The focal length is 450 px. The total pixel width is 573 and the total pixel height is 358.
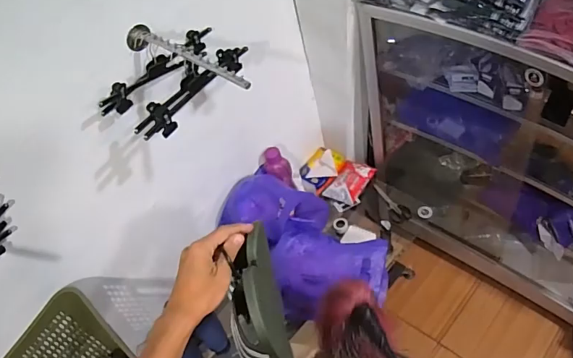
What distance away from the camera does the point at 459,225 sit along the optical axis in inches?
68.14

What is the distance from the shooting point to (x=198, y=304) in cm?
51.0

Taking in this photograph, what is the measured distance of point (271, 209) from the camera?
1249mm

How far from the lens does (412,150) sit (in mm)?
1829

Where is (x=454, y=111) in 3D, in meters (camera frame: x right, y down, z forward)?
(0.722, -0.321, 1.846)

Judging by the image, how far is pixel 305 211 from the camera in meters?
1.324

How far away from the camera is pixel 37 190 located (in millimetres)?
910

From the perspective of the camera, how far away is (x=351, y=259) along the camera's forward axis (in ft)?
3.810

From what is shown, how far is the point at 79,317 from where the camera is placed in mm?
1094

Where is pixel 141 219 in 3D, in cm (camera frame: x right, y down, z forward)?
(-40.5, 10.2, 120.0)

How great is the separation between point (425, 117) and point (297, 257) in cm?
101.2

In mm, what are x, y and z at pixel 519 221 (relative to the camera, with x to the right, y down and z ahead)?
(744, 106, 1288)

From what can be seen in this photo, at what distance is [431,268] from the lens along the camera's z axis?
5.595 ft
